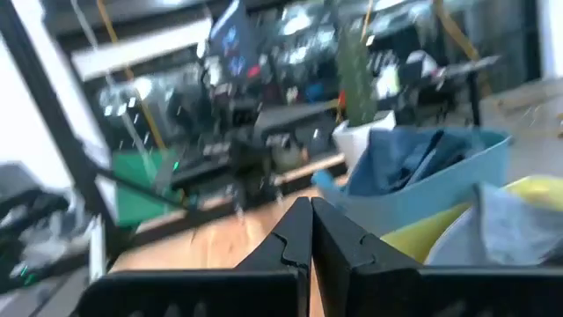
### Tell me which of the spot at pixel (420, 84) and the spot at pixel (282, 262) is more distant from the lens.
the spot at pixel (420, 84)

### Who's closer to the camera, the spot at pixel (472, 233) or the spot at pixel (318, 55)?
the spot at pixel (472, 233)

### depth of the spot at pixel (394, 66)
9.4 ft

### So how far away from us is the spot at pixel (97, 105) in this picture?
11.3 ft

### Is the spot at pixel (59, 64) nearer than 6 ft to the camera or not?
no

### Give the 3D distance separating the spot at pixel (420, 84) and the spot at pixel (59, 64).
13.2 ft

